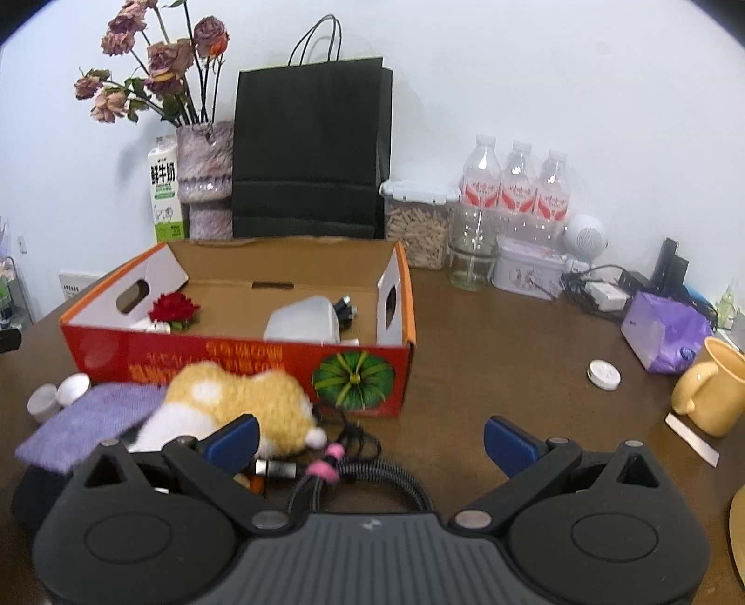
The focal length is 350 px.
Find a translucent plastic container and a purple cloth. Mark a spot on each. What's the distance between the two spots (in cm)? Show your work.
Translucent plastic container: pixel (304, 321), depth ~ 28.4 cm
Purple cloth: pixel (93, 421), depth ~ 15.8 cm
Difference in the image plane ~ 13.4 cm
Depth difference = 28.4 - 15.8 = 12.6 cm
Straight-line distance = sqrt(difference in the image plane**2 + depth difference**2) = sqrt(13.4**2 + 12.6**2) = 18.4 cm
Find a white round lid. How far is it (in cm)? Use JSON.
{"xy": [603, 373], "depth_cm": 31.1}
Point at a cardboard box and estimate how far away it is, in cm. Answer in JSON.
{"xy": [242, 358], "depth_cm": 23.2}
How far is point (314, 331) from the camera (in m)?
0.28
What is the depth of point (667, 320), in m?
0.31
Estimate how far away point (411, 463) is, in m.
0.23
